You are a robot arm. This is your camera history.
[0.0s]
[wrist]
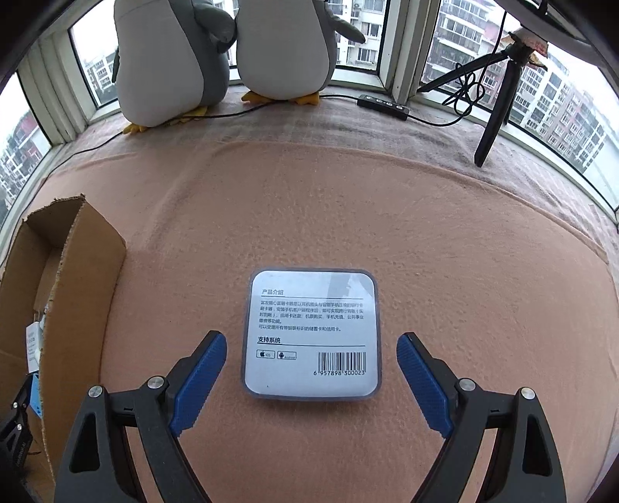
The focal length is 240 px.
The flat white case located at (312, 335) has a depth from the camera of 113mm.
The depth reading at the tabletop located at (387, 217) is 175mm.
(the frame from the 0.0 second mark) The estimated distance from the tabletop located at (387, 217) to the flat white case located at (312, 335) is 111mm.
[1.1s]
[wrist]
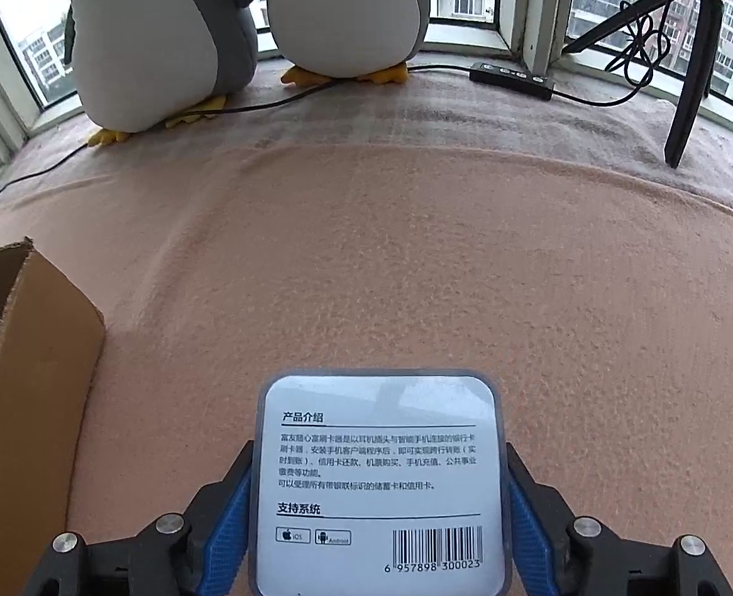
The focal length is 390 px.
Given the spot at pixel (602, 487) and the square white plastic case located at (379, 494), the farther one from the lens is the spot at pixel (602, 487).
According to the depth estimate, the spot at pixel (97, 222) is 223mm from the camera.
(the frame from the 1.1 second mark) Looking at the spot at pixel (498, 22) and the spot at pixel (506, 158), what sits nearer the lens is the spot at pixel (506, 158).
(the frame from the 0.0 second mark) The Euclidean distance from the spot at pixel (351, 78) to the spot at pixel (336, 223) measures 278mm.
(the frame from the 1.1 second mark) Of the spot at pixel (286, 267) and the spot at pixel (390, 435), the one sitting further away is the spot at pixel (286, 267).
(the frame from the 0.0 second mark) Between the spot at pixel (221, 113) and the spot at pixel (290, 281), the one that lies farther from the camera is the spot at pixel (221, 113).
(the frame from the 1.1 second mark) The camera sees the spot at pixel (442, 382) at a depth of 105mm.
